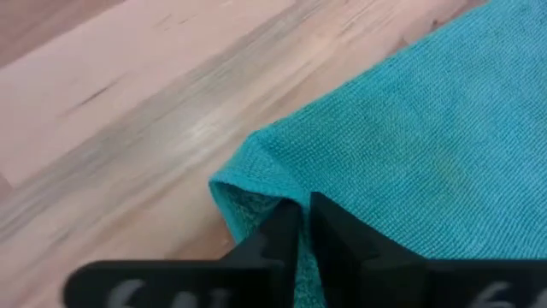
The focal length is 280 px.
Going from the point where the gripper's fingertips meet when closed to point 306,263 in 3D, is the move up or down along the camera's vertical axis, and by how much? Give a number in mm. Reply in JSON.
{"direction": "down", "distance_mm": 23}

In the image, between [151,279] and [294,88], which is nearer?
[151,279]

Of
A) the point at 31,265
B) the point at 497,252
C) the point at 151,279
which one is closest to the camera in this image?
the point at 151,279

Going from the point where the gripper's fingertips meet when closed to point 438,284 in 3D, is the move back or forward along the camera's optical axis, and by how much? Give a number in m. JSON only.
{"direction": "back", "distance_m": 0.074}

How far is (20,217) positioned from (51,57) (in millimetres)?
66

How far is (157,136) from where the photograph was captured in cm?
11.9

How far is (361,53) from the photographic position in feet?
0.467

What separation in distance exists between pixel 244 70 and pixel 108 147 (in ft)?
0.223

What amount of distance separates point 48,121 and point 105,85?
0.026 metres

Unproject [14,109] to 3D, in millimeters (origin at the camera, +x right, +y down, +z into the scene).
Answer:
(-105, -19, 111)

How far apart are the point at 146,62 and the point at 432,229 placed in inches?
5.84

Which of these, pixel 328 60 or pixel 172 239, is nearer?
pixel 172 239

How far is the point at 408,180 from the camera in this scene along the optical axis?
4.97 inches

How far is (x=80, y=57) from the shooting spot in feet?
0.388

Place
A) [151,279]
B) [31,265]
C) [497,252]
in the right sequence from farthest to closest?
[497,252], [31,265], [151,279]

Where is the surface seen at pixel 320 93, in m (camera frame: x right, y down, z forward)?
(0.021, -0.031, 0.135)

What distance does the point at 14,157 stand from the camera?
0.108 metres

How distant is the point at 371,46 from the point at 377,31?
0.033ft

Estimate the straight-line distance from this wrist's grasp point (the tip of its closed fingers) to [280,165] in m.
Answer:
0.018

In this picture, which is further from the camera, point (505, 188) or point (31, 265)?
point (505, 188)

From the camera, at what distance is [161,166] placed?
117 mm

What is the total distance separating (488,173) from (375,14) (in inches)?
3.90

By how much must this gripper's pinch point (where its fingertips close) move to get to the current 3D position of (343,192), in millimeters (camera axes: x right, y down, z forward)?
(19, -4, 10)

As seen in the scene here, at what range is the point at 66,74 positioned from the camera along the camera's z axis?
0.116 metres

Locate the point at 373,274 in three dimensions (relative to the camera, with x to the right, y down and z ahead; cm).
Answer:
(1.8, 2.1, 5.1)

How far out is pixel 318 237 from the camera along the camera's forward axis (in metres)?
0.088

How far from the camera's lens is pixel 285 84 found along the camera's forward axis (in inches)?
5.22
